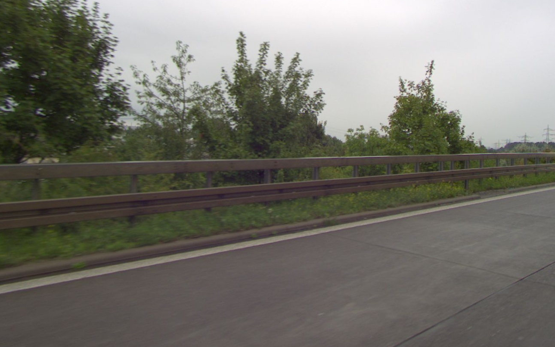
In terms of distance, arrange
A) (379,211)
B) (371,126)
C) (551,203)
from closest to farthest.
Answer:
1. (379,211)
2. (551,203)
3. (371,126)

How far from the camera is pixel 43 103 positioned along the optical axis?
10.4m

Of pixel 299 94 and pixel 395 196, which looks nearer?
pixel 395 196

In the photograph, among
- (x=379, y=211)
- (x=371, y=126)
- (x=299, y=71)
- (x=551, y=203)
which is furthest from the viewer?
(x=371, y=126)

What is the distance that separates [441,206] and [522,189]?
5.80 m

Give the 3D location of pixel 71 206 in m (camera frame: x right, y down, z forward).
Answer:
(-2.69, 0.41, 5.58)

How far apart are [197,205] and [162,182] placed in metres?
4.03

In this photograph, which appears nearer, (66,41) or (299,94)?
(66,41)

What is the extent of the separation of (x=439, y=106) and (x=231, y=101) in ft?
39.3

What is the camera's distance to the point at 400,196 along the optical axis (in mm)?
10025

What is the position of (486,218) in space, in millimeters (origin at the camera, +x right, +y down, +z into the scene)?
(4137, 858, 8649)

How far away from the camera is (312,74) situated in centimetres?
1556

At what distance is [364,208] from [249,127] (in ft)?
17.7

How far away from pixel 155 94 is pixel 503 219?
1350 centimetres

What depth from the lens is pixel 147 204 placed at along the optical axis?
6256 millimetres

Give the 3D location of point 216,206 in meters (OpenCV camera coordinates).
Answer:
(-1.08, 0.56, 7.55)

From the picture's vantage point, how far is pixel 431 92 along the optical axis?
22.8 m

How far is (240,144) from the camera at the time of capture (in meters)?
13.7

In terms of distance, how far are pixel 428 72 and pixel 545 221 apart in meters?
16.0

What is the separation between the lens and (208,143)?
48.4ft

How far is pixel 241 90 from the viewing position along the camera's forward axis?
1587cm

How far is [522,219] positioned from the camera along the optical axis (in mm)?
8515

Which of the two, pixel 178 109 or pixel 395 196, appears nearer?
pixel 395 196
